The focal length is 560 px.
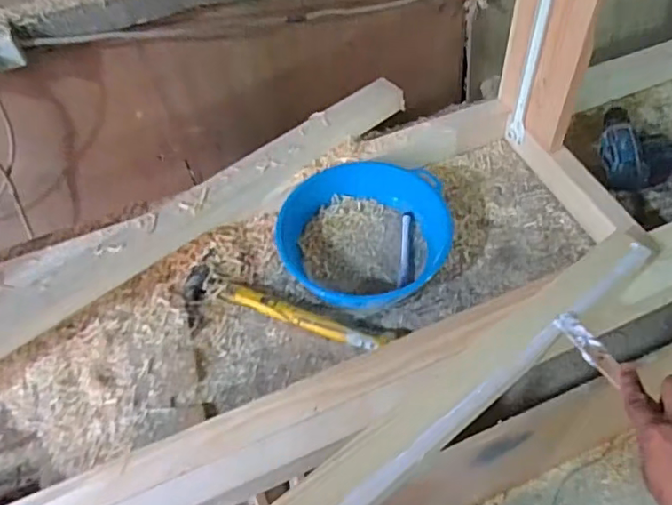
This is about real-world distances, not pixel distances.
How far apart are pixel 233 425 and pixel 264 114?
84.9 centimetres

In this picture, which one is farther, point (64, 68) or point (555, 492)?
point (555, 492)

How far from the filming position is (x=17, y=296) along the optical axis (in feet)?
2.26

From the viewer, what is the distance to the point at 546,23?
27.80 inches

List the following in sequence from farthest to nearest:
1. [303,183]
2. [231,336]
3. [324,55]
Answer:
[324,55] > [303,183] > [231,336]

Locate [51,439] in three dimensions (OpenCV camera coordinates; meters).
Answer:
(-0.324, 0.216, 0.663)

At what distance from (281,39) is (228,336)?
70.8 cm

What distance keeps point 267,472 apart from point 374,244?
13.52 inches

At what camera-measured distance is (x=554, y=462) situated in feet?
4.40

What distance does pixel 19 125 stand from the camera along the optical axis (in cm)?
103.5

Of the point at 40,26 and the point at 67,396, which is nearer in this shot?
the point at 67,396

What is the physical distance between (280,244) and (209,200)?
0.11m

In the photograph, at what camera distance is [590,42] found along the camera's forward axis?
0.66 meters

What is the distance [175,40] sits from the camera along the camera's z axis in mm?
1087

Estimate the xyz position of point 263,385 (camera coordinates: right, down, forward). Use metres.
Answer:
(-0.086, 0.163, 0.683)

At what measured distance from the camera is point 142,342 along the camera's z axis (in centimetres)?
71.5

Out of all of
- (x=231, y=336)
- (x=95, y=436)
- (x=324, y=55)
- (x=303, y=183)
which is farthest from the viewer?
(x=324, y=55)

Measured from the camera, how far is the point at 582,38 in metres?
0.66

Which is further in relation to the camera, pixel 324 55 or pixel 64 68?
pixel 324 55

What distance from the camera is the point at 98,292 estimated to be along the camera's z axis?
2.258 ft

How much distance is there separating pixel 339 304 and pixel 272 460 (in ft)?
0.75

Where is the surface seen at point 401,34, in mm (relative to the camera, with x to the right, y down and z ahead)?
(157, -503, 1293)

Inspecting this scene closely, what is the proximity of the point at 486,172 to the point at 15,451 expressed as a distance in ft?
2.42
